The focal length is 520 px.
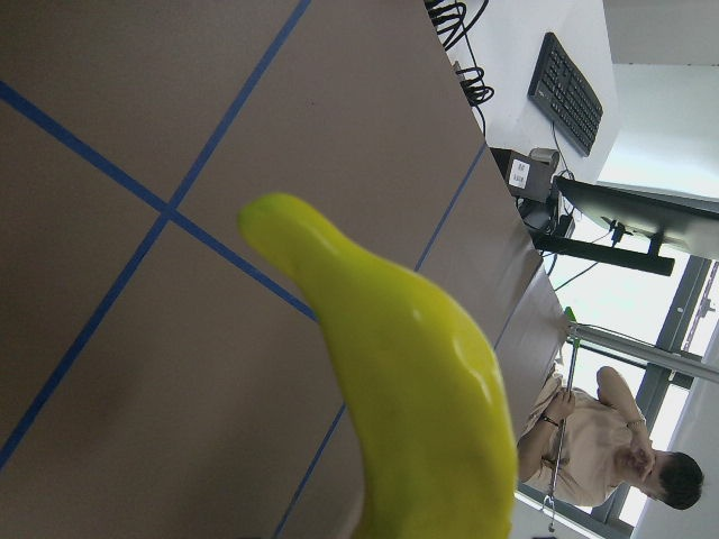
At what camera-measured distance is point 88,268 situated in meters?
0.43

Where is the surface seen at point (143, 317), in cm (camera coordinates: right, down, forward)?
(-19.8, 4.2, 47.7)

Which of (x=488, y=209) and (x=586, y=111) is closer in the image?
(x=488, y=209)

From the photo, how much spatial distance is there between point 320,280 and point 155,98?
0.37 m

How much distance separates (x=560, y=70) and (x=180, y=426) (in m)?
1.11

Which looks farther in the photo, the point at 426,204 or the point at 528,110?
the point at 528,110

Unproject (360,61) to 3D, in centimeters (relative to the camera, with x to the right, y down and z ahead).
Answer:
(0.1, -24.1, 59.7)

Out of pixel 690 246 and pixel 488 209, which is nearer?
pixel 488 209

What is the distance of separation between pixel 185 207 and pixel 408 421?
39.9 centimetres

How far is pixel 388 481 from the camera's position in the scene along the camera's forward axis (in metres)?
0.14

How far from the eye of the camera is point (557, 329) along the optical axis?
4.530ft

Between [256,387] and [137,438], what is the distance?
0.469 ft

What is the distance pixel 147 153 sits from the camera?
44.1 cm

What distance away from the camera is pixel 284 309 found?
1.999 ft

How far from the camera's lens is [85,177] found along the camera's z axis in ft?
1.34

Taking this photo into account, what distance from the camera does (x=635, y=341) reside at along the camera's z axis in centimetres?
132.7

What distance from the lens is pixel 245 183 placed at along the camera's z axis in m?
0.52

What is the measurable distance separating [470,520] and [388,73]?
0.61m

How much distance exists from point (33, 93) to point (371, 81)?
1.200 feet

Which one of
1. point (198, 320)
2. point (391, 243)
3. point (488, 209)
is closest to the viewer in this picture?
point (198, 320)

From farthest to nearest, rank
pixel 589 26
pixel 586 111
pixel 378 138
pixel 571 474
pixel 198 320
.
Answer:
pixel 571 474, pixel 586 111, pixel 589 26, pixel 378 138, pixel 198 320

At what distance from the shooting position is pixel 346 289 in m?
0.13

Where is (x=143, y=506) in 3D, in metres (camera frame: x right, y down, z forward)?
(-0.221, 0.241, 0.531)
